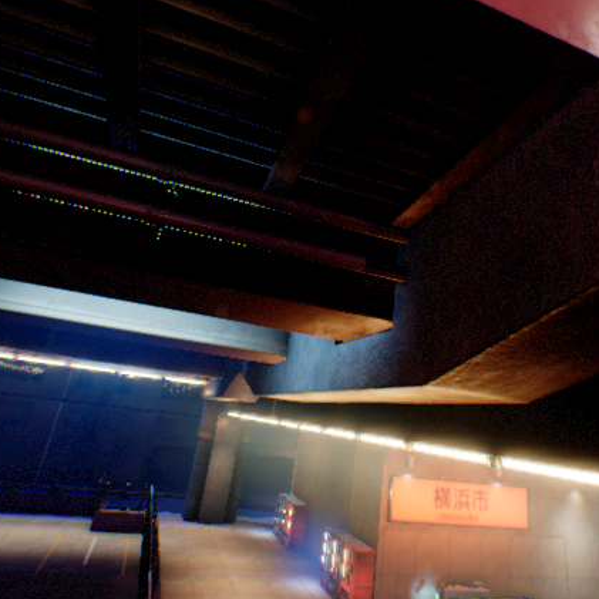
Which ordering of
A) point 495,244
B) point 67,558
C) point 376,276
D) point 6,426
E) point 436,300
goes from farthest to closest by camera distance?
point 6,426
point 67,558
point 376,276
point 436,300
point 495,244

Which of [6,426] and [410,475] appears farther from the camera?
[6,426]

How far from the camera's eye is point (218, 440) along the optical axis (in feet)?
100

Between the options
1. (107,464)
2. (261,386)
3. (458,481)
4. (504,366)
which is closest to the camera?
(504,366)

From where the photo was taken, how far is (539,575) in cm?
2028

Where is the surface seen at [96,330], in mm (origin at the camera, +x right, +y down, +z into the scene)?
(-4633, 637, 11218)

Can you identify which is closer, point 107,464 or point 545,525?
point 545,525

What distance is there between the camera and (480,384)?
16.3 ft

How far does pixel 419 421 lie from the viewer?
766cm

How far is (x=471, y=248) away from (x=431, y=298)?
2.72 feet

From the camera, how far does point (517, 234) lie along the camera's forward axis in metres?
3.86

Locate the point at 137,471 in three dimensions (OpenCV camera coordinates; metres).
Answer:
(-12.48, 13.17, 39.46)

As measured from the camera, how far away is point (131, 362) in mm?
20756

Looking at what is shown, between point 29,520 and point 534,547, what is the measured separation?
24.5m

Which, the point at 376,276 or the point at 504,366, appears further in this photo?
the point at 376,276

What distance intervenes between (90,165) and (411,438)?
6.25 metres

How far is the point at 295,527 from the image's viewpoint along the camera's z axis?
26452mm

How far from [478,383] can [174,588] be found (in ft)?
59.9

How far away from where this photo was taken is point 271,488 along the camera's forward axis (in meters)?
45.2

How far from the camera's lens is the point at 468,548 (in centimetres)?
1963

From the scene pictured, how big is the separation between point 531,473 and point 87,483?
33.0 metres

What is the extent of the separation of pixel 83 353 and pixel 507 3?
67.9 feet

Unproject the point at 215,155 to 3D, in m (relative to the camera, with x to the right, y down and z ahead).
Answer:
(-1.05, -1.84, 5.70)
